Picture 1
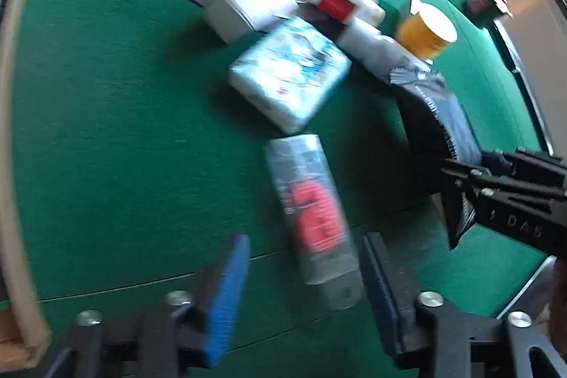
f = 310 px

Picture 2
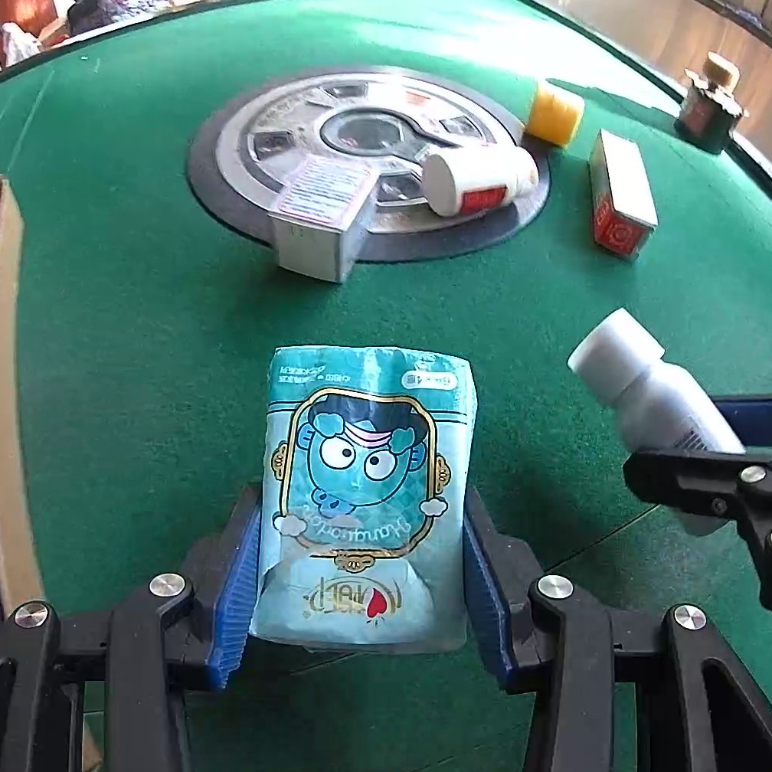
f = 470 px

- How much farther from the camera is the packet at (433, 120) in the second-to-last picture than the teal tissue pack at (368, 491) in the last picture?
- 0.087 m
